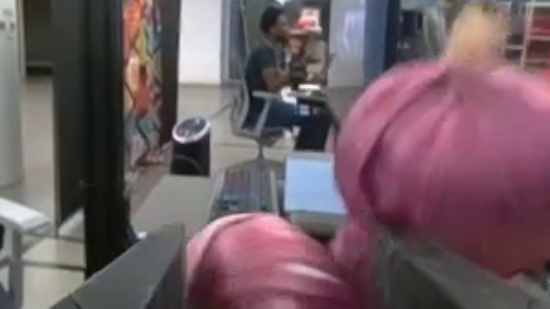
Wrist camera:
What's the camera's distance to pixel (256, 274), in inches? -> 4.5 inches
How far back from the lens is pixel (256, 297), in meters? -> 0.112 meters
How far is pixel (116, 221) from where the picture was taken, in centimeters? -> 61.6 centimeters
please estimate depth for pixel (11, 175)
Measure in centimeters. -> 481.6 centimeters
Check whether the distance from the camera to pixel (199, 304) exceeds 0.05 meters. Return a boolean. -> true
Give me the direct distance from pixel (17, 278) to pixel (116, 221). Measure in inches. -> 55.5 inches
